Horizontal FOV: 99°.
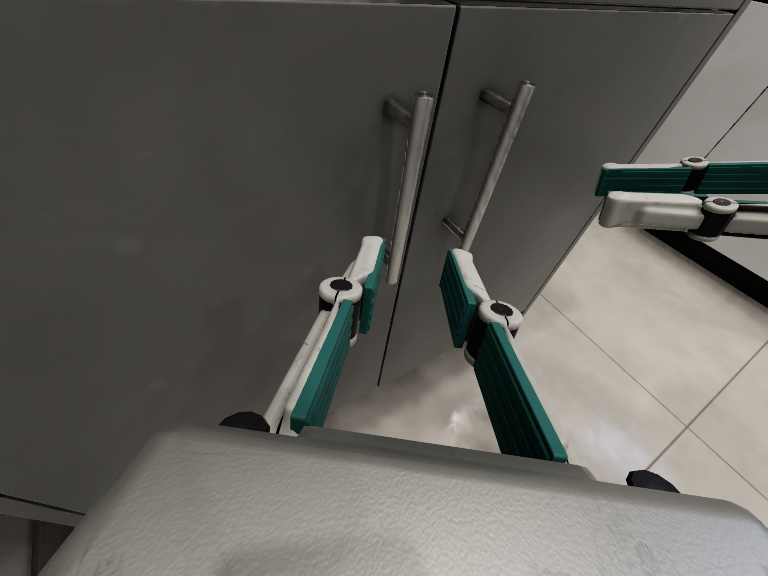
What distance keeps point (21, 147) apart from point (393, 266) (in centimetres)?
23.6

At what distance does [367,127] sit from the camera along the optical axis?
23.7cm

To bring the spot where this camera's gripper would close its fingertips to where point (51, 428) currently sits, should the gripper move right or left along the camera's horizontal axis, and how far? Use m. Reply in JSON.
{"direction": "left", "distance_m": 0.299}

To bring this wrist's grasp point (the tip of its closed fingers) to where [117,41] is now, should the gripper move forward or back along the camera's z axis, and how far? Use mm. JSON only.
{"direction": "back", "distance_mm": 28}

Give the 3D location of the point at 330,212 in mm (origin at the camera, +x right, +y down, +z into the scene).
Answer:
(-45, -63, 274)

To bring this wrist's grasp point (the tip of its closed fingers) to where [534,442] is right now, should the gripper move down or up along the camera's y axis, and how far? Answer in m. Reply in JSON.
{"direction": "down", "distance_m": 0.045}

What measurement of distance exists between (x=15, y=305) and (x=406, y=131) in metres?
0.281

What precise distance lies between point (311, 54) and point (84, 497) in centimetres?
51.8

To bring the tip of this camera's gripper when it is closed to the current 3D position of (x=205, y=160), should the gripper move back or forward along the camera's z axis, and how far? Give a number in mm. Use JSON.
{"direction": "forward", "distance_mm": 24}

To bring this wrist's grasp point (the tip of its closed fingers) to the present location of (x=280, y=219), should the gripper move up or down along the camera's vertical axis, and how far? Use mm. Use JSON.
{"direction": "up", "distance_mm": 47}

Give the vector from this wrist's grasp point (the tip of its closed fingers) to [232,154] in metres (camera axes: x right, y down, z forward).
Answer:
(-0.109, -0.076, 0.030)

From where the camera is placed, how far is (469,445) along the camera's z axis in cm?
73.8

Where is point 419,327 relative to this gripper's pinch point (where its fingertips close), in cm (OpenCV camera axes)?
(4.3, 7.2, 37.2)

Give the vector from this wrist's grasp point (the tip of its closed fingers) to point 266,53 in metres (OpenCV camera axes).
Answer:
(-0.079, -0.120, 0.003)

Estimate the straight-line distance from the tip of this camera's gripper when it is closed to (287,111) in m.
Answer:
0.130

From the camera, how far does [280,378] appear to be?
0.421 m

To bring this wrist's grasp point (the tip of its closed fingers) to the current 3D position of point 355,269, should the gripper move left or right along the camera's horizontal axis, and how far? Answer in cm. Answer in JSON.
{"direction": "left", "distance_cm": 2.8}

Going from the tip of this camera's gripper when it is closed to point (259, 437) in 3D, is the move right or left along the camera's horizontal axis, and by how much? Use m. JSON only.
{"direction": "left", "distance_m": 0.035}

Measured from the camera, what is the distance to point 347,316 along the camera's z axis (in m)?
0.114

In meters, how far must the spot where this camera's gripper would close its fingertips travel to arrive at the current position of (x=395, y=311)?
0.290
